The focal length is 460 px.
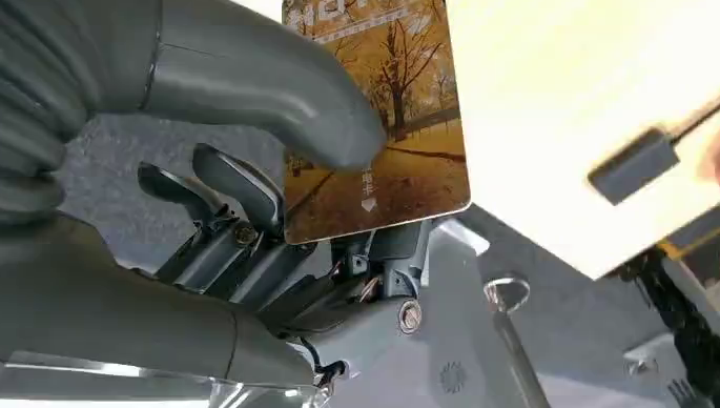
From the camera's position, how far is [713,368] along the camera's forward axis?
1.576 meters

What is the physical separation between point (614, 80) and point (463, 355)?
3.804 ft

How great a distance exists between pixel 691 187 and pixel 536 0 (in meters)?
0.322

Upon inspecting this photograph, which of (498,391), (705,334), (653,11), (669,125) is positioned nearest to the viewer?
(653,11)

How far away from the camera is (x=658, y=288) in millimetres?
1862

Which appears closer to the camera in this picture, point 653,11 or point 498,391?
point 653,11

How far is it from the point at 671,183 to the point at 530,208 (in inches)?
6.14

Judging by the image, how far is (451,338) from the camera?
141.0 centimetres

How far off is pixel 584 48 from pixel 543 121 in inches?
2.44

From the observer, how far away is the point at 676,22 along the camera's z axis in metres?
0.309

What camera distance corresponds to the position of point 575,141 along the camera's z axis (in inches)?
14.88

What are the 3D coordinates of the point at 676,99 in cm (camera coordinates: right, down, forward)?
(26.4, -8.7, 36.7)

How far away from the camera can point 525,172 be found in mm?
396

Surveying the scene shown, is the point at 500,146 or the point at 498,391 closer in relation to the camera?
the point at 500,146

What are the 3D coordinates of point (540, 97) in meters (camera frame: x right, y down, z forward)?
(0.135, -0.080, 0.335)

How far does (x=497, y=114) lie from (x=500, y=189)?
91 millimetres

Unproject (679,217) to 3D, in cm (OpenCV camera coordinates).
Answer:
(36.6, 1.5, 50.1)

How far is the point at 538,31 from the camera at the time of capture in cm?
29.1

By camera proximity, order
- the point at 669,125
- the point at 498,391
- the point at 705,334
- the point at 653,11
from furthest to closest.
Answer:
the point at 705,334 > the point at 498,391 > the point at 669,125 > the point at 653,11

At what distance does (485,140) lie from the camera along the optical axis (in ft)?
1.163

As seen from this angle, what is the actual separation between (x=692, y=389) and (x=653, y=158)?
66.51 inches

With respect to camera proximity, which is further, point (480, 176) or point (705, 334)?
point (705, 334)

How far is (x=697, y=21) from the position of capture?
313 mm
